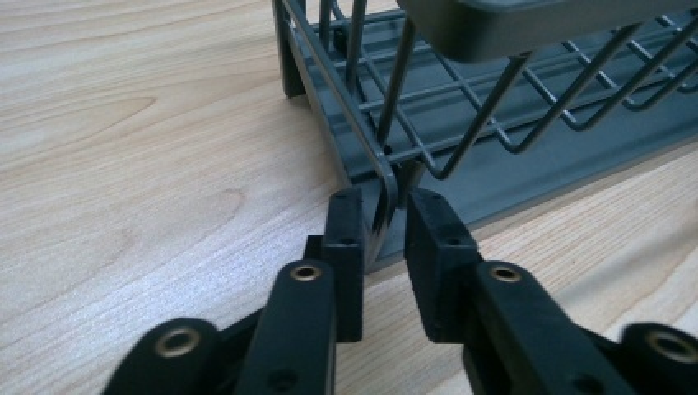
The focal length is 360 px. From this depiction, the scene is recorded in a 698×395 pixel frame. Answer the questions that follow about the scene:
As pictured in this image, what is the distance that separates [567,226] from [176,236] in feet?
0.516

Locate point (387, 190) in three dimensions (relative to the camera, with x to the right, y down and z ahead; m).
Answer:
(0.008, -0.002, 0.077)

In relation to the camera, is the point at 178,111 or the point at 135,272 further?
the point at 178,111

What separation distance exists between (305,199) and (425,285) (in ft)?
0.245

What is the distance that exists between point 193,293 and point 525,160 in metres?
0.132

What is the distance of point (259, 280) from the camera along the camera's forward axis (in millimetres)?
127

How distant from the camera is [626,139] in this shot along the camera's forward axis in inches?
6.21

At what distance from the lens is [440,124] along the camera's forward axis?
12.7 centimetres

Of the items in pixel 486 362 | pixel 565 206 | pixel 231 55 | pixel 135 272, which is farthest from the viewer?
pixel 231 55

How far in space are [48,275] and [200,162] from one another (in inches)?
2.51

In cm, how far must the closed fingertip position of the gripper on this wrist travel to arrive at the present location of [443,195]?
2.7

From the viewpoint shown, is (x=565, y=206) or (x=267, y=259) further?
(x=565, y=206)

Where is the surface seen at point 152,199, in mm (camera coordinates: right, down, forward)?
(-76, 1, 138)

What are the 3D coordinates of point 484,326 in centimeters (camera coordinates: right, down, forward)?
(2.5, 2.4, 6.6)

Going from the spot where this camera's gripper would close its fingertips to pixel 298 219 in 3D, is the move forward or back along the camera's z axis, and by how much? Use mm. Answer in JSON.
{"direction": "forward", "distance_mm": 27}

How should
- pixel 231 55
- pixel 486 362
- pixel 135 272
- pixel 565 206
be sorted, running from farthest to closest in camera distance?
1. pixel 231 55
2. pixel 565 206
3. pixel 135 272
4. pixel 486 362

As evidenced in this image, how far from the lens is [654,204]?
6.34 inches

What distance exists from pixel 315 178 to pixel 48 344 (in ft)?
0.340

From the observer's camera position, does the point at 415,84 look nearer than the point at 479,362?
No

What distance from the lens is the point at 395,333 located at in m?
0.123

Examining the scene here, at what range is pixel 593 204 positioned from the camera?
157mm

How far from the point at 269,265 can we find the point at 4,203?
0.101 meters

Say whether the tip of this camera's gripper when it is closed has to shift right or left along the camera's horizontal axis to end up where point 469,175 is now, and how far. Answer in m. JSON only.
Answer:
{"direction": "right", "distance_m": 0.034}

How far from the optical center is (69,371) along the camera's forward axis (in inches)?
4.24

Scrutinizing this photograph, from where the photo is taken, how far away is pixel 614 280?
0.141m

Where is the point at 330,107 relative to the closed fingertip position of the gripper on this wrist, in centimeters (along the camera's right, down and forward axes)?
(-1.6, -3.7, 0.4)

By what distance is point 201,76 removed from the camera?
171 millimetres
